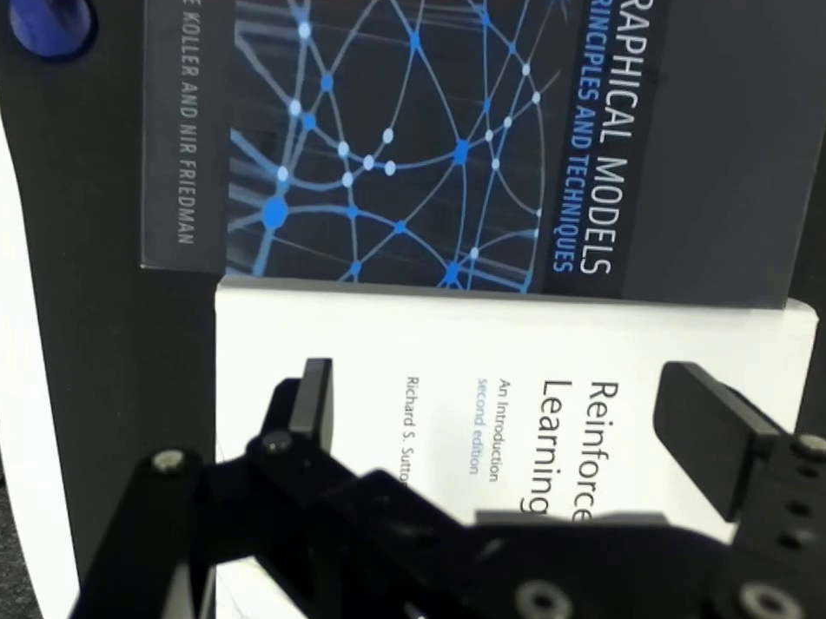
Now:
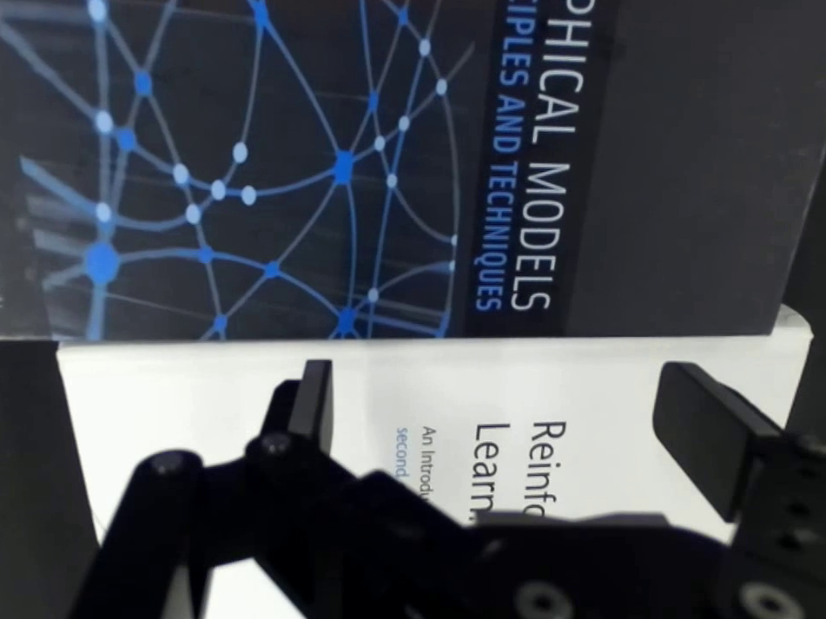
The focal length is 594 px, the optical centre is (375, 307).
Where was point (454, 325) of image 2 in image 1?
[535, 282]
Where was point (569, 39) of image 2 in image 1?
[628, 70]
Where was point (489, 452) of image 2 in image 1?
[553, 407]
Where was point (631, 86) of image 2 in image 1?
[672, 105]
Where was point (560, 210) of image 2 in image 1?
[619, 195]
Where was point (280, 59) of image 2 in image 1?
[424, 72]
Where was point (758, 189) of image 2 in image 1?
[768, 189]
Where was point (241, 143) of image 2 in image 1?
[389, 129]
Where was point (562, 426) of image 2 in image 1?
[615, 387]
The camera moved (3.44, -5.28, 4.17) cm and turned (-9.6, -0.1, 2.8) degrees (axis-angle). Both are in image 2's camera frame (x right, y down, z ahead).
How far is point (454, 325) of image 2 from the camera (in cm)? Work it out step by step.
In image 1: (535, 282)
Lens distortion: small
Corrected for the turn = (535, 282) rotated by (9.6, 0.1, -2.8) degrees = (536, 173)
Parallax in y = 173 - 325 = -152 px
Pixels from centre = 173 - 307 = -134 px
Depth = (focal length · move down - pixels from centre · move ahead) / parallax = (594 · (-5.28) - (-134) · 4.17) / (-152) = (-3136.32 - (-558.78)) / (-152) = -2577.54 / (-152) = 17.0 cm
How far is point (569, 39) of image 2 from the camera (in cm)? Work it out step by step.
In image 1: (628, 70)
Lens distortion: small
Corrected for the turn = (628, 70) rotated by (9.6, 0.1, -2.8) degrees = (636, -69)
Parallax in y = -69 - 39 = -108 px
Pixels from centre = -69 - 307 = -376 px
Depth = (focal length · move down - pixels from centre · move ahead) / parallax = (594 · (-5.28) - (-376) · 4.17) / (-108) = (-3136.32 - (-1567.92)) / (-108) = -1568.4 / (-108) = 14.5 cm
